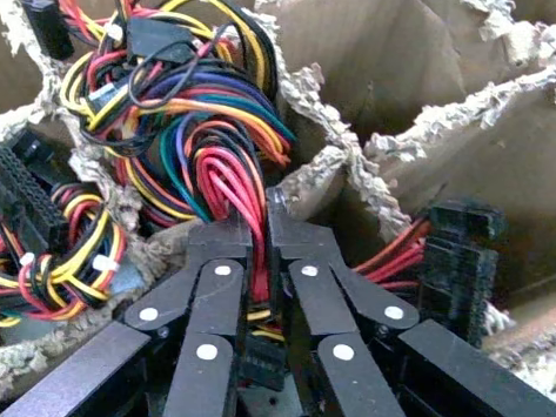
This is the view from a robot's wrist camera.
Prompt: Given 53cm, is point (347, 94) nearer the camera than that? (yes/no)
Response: Yes.

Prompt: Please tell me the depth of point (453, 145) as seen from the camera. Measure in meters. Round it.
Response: Its depth is about 0.22m.

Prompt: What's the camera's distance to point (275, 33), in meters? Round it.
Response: 0.22m from the camera.

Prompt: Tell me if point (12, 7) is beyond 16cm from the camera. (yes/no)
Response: Yes.

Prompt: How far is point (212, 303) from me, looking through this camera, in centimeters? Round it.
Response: It's roughly 10cm from the lens.

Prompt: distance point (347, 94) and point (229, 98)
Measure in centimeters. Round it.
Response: That's roughly 16cm.

